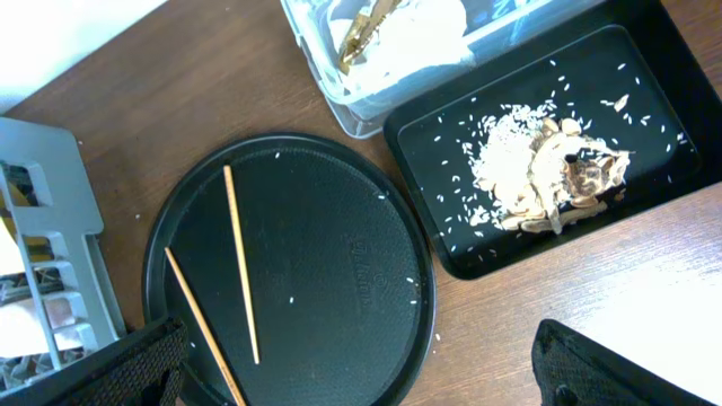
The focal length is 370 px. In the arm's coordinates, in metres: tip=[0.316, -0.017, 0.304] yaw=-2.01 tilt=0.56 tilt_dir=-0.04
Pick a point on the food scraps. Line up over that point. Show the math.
Food scraps: pixel (554, 175)
Where the gripper would land: (426, 258)
Gap right in the image: about 0.125 m
Gap up in the image: about 0.082 m
Image right, in the arm's axes = (cos(yaw), sin(yaw)) = (cos(-2.01), sin(-2.01)) = (-0.425, -0.905)
Image up, in the arm's axes = (-sin(yaw), cos(yaw)) = (0.905, -0.425)
Move = gap right * image right + gap up * image up = 0.125 * (-0.425, -0.905) + 0.082 * (0.905, -0.425) = (0.021, -0.148) m
Goal = tip + move = (0.316, -0.017) + (0.021, -0.148) = (0.337, -0.165) m
Distance to move = sqrt(0.021^2 + (-0.148)^2) = 0.149 m
Lined up already (within 0.02 m)? 0.149 >= 0.02, so no
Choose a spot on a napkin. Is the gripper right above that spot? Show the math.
Napkin: pixel (417, 41)
Where the gripper would land: (426, 258)
Gap right in the image: about -0.004 m
Gap up in the image: about 0.221 m
Image right, in the arm's axes = (cos(yaw), sin(yaw)) = (cos(-2.01), sin(-2.01)) = (-0.425, -0.905)
Image up, in the arm's axes = (-sin(yaw), cos(yaw)) = (0.905, -0.425)
Move = gap right * image right + gap up * image up = -0.004 * (-0.425, -0.905) + 0.221 * (0.905, -0.425) = (0.202, -0.090) m
Goal = tip + move = (0.316, -0.017) + (0.202, -0.090) = (0.518, -0.107) m
Distance to move = sqrt(0.202^2 + (-0.090)^2) = 0.221 m
Lined up (within 0.02 m)? 0.221 >= 0.02, so no
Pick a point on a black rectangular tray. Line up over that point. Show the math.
Black rectangular tray: pixel (643, 102)
Where the gripper would land: (426, 258)
Gap right in the image: about 0.210 m
Gap up in the image: about 0.154 m
Image right, in the arm's axes = (cos(yaw), sin(yaw)) = (cos(-2.01), sin(-2.01)) = (-0.425, -0.905)
Image up, in the arm's axes = (-sin(yaw), cos(yaw)) = (0.905, -0.425)
Move = gap right * image right + gap up * image up = 0.210 * (-0.425, -0.905) + 0.154 * (0.905, -0.425) = (0.050, -0.256) m
Goal = tip + move = (0.316, -0.017) + (0.050, -0.256) = (0.366, -0.273) m
Distance to move = sqrt(0.050^2 + (-0.256)^2) = 0.261 m
Lined up already (within 0.02 m)? 0.261 >= 0.02, so no
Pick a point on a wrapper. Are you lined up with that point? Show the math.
Wrapper: pixel (363, 27)
Where the gripper would land: (426, 258)
Gap right in the image: about -0.062 m
Gap up in the image: about 0.246 m
Image right, in the arm's axes = (cos(yaw), sin(yaw)) = (cos(-2.01), sin(-2.01)) = (-0.425, -0.905)
Image up, in the arm's axes = (-sin(yaw), cos(yaw)) = (0.905, -0.425)
Move = gap right * image right + gap up * image up = -0.062 * (-0.425, -0.905) + 0.246 * (0.905, -0.425) = (0.249, -0.048) m
Goal = tip + move = (0.316, -0.017) + (0.249, -0.048) = (0.565, -0.065) m
Distance to move = sqrt(0.249^2 + (-0.048)^2) = 0.254 m
Lined up (within 0.02 m)? 0.254 >= 0.02, so no
